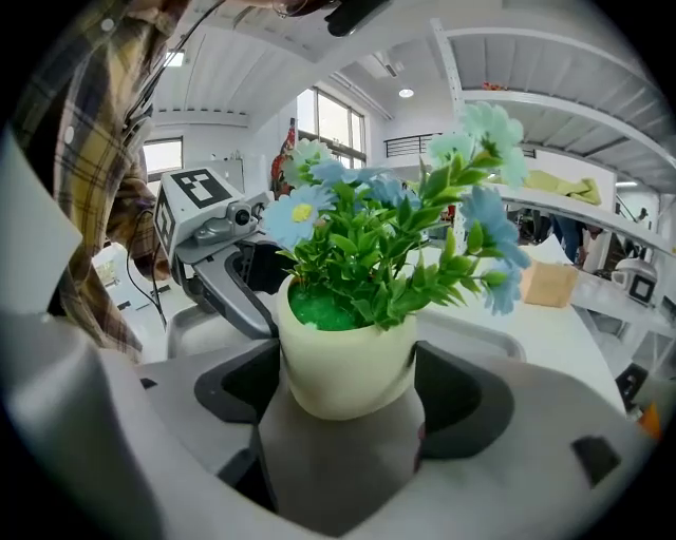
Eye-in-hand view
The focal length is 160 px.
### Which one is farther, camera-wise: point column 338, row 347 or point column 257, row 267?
Point column 257, row 267.

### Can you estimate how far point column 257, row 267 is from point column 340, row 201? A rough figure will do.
roughly 15 centimeters

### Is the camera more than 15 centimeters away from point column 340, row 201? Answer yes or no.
No.

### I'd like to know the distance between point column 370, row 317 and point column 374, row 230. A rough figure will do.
The distance is about 4 centimeters.

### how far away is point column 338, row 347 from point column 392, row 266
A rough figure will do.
About 5 centimeters, straight-line.

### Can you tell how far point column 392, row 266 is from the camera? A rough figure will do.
Depth: 7 centimeters.

